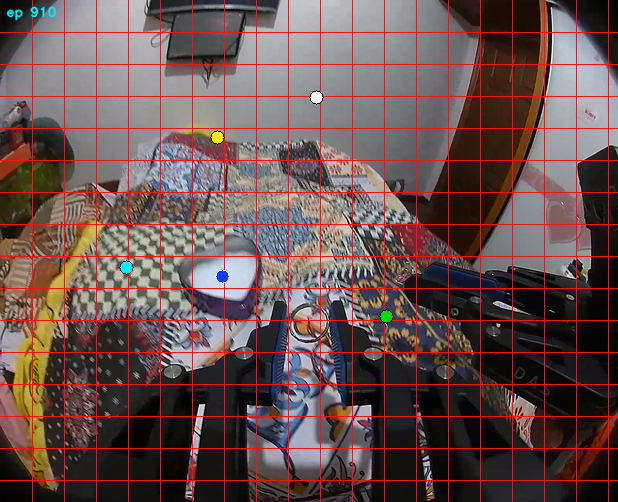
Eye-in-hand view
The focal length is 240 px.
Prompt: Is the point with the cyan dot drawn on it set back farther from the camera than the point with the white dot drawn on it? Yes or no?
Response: No

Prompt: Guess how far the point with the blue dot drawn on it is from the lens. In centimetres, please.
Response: 25.8 centimeters

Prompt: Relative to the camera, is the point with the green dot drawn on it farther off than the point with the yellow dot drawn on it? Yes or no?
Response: No

